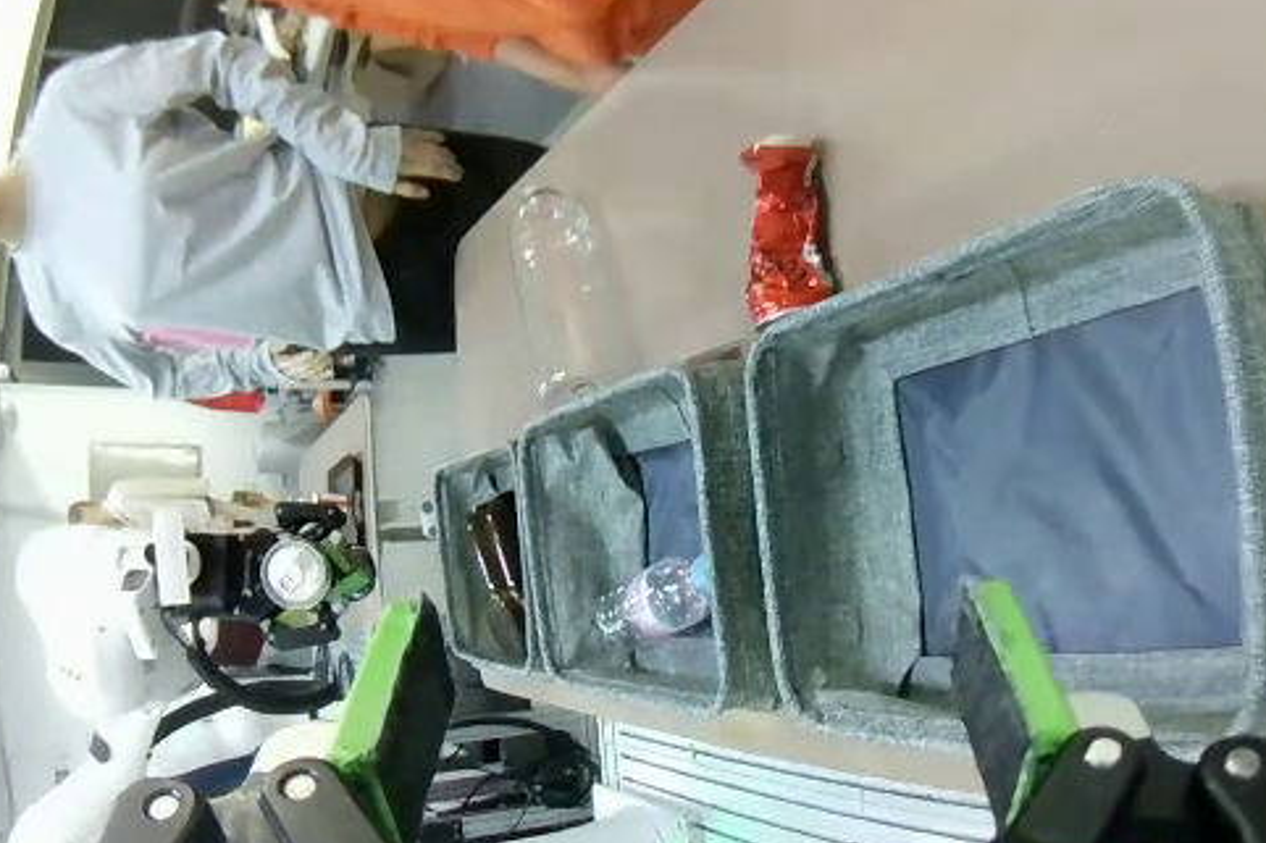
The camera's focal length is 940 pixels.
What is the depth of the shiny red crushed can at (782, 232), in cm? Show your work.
Actual size ≈ 4.7 cm
Edges: (753, 234), (824, 230)
Apparent size = sqrt((824 - 753)^2 + (234 - 230)^2) = 71 px
Depth = focal length * actual size / apparent size = 940 * 4.7 / 71 = 62.2 cm
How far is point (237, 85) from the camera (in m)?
1.097
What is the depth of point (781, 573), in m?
0.512
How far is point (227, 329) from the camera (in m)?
1.180
